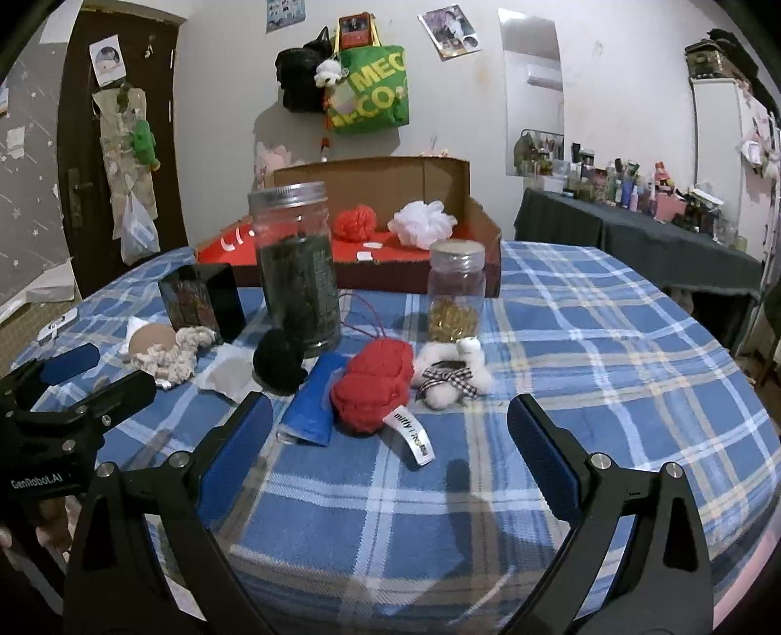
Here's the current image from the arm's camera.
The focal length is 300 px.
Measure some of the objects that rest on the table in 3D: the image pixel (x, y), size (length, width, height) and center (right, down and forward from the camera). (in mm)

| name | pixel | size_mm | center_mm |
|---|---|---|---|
| red plush toy | [377, 381] | [62, 39, 26] | [-6, 42, 177] |

